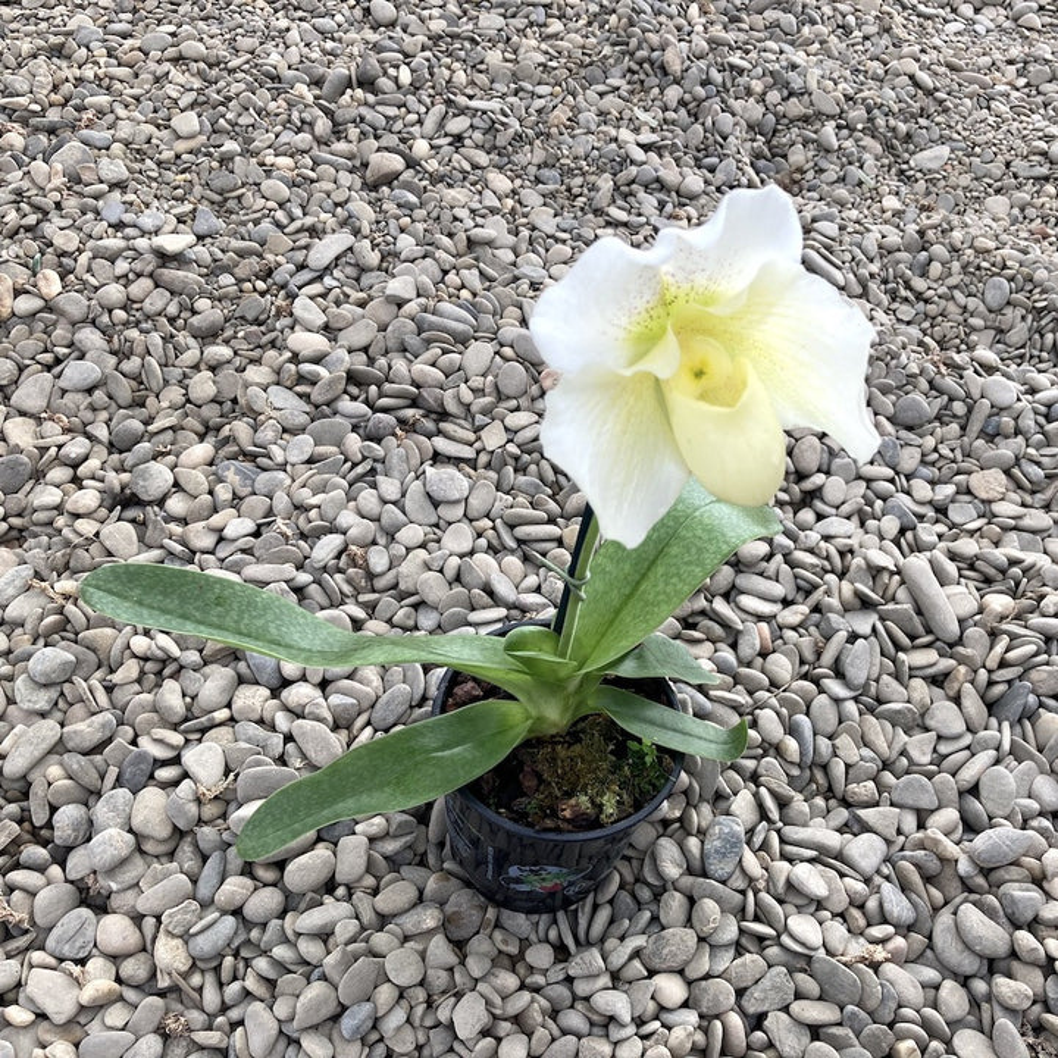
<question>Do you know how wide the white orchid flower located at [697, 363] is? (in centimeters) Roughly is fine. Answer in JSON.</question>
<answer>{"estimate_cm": 10}</answer>
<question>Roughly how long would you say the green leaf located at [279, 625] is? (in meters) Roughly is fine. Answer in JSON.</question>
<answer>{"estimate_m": 0.16}</answer>
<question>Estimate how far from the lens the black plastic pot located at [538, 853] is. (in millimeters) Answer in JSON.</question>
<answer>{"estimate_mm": 643}</answer>
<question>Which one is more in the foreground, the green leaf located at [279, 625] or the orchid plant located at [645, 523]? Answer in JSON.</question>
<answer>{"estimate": "orchid plant"}</answer>
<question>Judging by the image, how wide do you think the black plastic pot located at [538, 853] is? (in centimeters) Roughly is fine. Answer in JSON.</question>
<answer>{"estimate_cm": 9}</answer>
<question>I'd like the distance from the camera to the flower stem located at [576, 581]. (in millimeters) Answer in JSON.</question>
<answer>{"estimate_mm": 589}</answer>
